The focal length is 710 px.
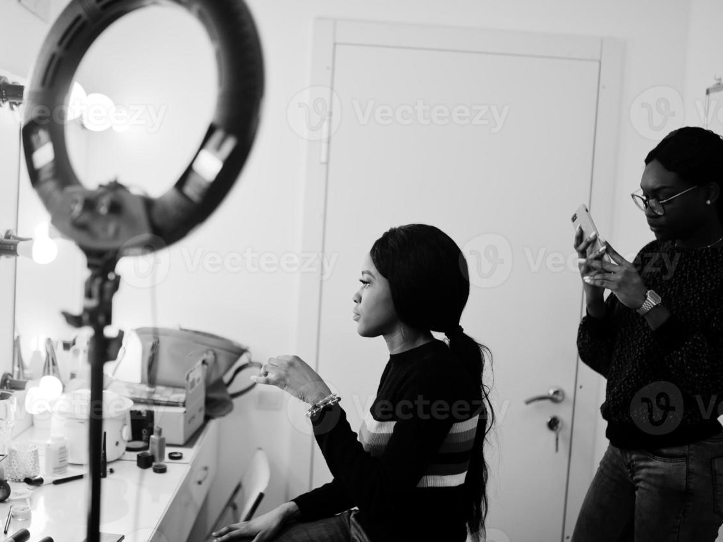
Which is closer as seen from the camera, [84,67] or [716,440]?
[716,440]

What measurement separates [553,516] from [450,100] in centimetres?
145

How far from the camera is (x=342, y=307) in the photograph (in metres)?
2.34

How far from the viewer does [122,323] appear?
2320 mm

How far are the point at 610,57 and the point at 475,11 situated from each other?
1.52ft

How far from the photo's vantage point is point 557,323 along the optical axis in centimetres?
237

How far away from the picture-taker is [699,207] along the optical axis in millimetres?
1516

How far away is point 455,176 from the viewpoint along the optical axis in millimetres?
2343

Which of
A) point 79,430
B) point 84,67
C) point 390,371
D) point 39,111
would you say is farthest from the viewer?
point 84,67

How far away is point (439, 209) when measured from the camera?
2351 mm

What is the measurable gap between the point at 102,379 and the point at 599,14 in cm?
231

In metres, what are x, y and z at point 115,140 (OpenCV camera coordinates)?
(-0.79, -0.42, 2.29)

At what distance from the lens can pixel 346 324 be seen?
2349mm

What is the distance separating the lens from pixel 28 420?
6.53 ft

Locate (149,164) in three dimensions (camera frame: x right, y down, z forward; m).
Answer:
(-0.69, -0.35, 2.32)

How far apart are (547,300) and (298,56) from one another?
3.74 ft

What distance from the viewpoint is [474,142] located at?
234cm

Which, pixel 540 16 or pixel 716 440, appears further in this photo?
pixel 540 16

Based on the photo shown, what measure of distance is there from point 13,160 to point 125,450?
2.75ft

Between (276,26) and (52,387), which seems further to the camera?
(276,26)

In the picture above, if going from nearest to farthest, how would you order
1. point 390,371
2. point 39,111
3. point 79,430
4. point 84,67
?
point 39,111, point 390,371, point 79,430, point 84,67

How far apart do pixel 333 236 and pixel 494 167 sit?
58 centimetres

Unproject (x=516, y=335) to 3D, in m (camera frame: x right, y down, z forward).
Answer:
(0.52, 0.22, 2.38)
